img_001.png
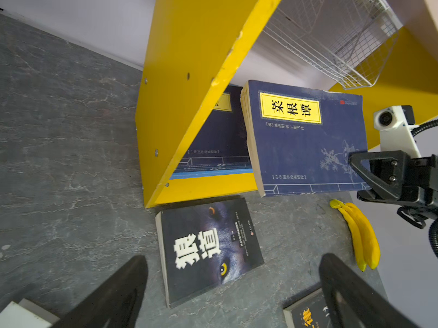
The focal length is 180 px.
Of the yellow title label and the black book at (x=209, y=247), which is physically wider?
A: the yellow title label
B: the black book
B
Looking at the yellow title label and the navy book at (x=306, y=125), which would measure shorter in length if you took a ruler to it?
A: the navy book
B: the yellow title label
B
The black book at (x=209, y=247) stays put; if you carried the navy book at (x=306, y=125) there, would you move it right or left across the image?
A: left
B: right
A
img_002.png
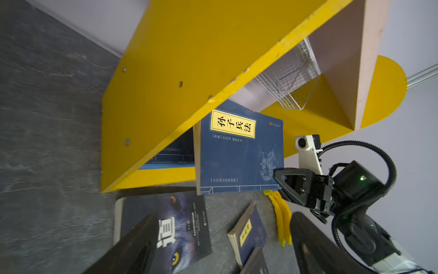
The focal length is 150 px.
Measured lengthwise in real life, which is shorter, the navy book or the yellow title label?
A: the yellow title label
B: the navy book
A
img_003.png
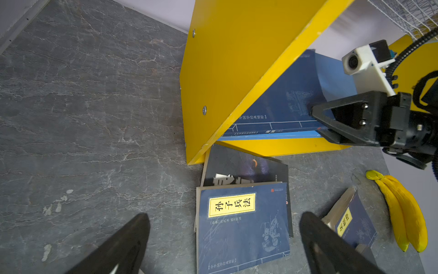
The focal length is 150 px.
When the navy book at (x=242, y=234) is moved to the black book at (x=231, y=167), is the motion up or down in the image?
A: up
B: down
A
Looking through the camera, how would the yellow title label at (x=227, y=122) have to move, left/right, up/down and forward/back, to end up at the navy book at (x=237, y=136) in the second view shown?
1.8 cm to the right, 2.0 cm down, 0.9 cm forward
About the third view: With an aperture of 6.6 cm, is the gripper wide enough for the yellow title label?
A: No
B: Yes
B
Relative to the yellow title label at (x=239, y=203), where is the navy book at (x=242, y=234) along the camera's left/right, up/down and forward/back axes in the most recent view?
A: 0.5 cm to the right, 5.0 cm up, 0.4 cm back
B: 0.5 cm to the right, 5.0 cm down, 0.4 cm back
B
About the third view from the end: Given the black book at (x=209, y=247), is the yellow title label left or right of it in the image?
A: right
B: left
A
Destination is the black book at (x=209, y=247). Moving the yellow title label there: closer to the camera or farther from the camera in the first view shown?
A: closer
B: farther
B
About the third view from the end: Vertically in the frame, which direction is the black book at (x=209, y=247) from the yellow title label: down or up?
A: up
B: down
B
